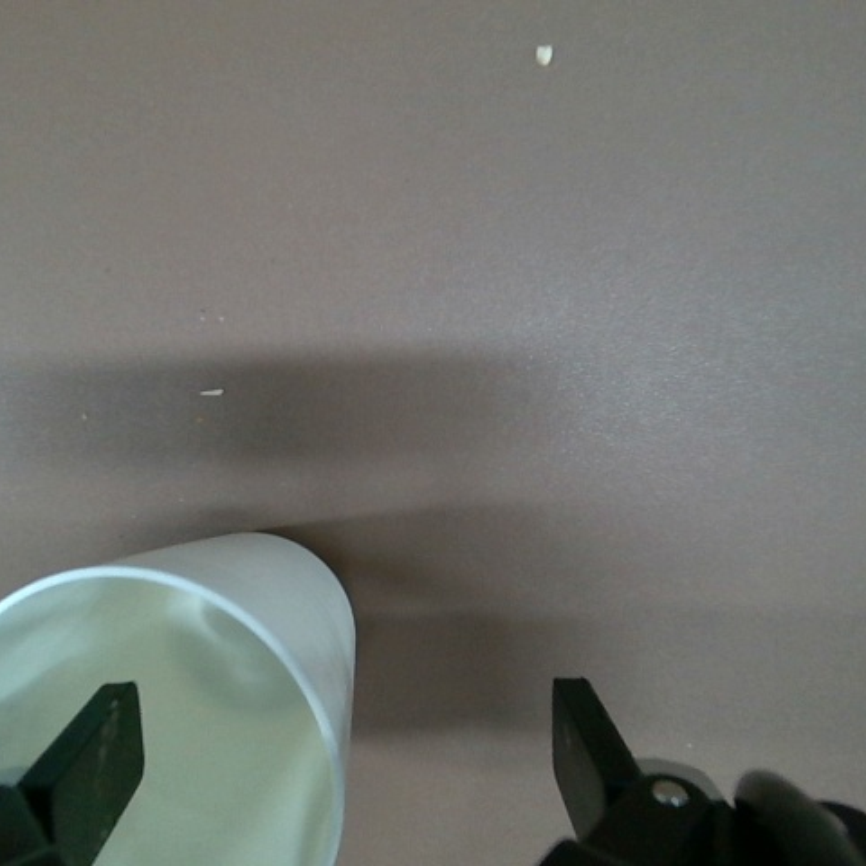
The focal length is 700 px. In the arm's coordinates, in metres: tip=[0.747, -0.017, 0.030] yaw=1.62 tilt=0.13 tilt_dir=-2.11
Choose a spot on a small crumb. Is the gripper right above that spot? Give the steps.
Small crumb: at (545, 55)
Going straight down, the gripper lands at: (363, 648)
Error right in the image ≈ 0.050 m
Error up in the image ≈ 0.159 m
Image right, in the arm's axes = (cos(yaw), sin(yaw)) = (cos(1.62), sin(1.62)) = (-0.049, 0.999)
Image up, in the arm's axes = (-sin(yaw), cos(yaw)) = (-0.999, -0.049)
Move = error right × image right + error up × image up = 0.050 × (-0.049, 0.999) + 0.159 × (-0.999, -0.049) = (-0.161, 0.042) m
Target = tip + move = (0.747, -0.017) + (-0.161, 0.042) = (0.586, 0.025) m
Length of the move = √((-0.161)² + 0.042²) = 0.166 m
Lined up (within 0.02 m)? 0.166 ≥ 0.02, so no
